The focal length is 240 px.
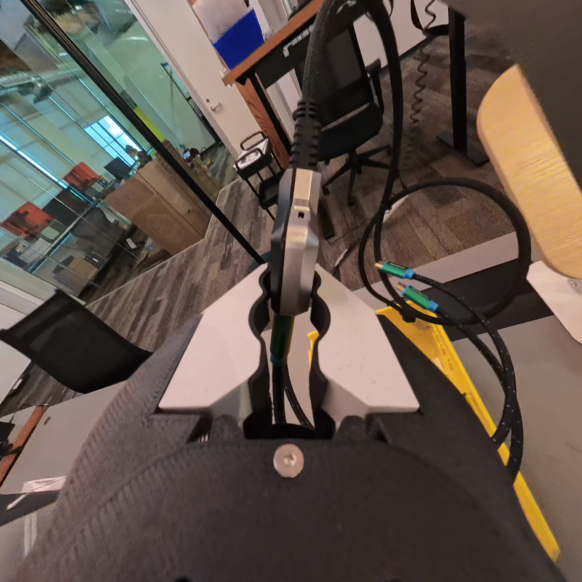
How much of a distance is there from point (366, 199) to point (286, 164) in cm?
96.8

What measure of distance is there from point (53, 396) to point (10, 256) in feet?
7.604

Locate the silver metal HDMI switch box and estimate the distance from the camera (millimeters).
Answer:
(296,242), 100 millimeters

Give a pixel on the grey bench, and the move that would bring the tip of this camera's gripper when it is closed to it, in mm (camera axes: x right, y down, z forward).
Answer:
(560,378), offset (368, 134, 182)

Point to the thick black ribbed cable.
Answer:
[310,104]

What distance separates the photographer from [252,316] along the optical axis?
0.307 ft

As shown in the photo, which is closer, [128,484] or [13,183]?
[128,484]

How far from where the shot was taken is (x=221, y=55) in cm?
106.5

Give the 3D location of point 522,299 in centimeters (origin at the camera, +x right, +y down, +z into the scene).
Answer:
(38.8, 1.4, 40.9)

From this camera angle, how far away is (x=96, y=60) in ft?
11.483

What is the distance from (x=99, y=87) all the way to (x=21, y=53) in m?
3.224

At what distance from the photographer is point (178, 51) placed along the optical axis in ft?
9.181

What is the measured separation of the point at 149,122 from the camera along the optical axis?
4191mm

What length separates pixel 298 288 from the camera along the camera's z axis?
106 millimetres

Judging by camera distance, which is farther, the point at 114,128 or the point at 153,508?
the point at 114,128

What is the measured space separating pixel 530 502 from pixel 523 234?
0.885 ft

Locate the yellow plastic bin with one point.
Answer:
(441,352)

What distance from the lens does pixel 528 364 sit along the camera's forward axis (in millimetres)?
358

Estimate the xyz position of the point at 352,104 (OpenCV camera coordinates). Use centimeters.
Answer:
(46.6, -141.9, 185.4)

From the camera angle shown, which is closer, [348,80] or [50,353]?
[50,353]

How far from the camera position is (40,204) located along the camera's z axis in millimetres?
3926
